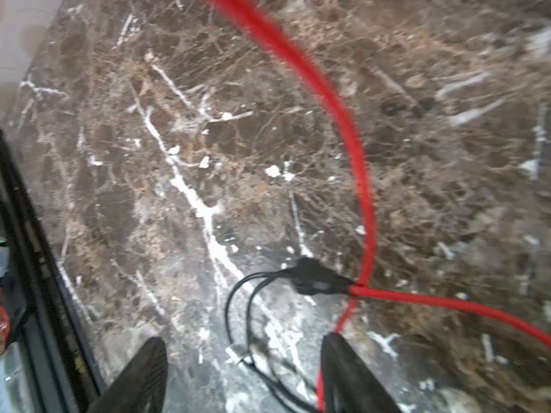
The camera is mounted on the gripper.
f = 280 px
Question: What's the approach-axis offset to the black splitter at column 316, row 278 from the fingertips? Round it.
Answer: 6 cm.

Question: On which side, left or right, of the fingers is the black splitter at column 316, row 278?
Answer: Right.

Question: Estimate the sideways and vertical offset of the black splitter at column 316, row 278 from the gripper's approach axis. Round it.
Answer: Right by 4 cm / down by 3 cm.

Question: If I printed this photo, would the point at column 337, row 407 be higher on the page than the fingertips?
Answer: No.

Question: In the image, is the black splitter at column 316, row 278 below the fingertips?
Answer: No.

